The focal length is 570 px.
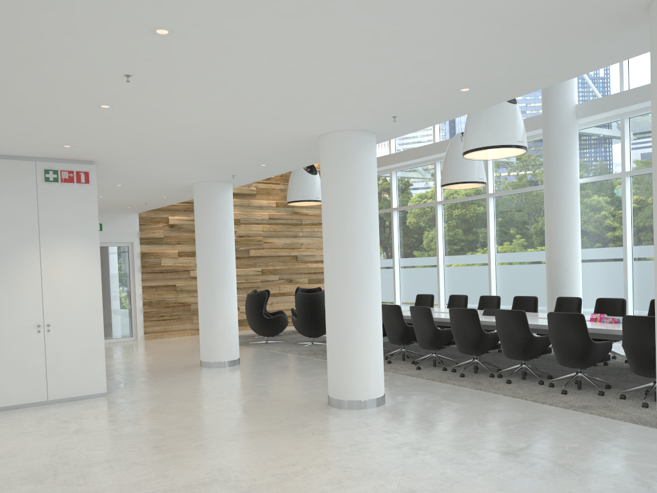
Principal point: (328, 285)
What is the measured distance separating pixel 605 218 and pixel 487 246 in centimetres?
277

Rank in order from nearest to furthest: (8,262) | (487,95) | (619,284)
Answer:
1. (487,95)
2. (8,262)
3. (619,284)

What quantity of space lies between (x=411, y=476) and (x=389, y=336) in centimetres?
510

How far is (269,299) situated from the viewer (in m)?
15.7

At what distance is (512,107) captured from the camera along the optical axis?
24.8 feet

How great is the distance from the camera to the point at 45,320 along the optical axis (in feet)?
23.4

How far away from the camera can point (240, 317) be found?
50.0 feet

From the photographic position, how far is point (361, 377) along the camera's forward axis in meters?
6.35

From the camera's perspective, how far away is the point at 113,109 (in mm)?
5181

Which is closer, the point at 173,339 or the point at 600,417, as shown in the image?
the point at 600,417

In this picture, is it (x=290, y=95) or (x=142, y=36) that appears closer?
(x=142, y=36)

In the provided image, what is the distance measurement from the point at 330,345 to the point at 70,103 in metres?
3.56

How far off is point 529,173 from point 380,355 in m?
7.89

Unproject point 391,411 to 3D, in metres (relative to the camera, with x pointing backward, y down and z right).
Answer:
(-6.23, 1.37, 0.69)

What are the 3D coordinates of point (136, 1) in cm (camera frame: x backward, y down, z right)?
(-316, -158, -106)

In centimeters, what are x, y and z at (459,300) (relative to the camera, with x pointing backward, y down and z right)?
(-1129, 28, 260)

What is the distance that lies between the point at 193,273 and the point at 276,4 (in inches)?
464

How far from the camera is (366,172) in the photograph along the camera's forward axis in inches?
249

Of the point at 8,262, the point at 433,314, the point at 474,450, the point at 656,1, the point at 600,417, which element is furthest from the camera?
the point at 433,314

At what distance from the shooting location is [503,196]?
13118mm

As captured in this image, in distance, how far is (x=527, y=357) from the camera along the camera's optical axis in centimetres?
730

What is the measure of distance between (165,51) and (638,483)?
14.6 ft

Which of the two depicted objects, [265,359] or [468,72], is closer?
[468,72]
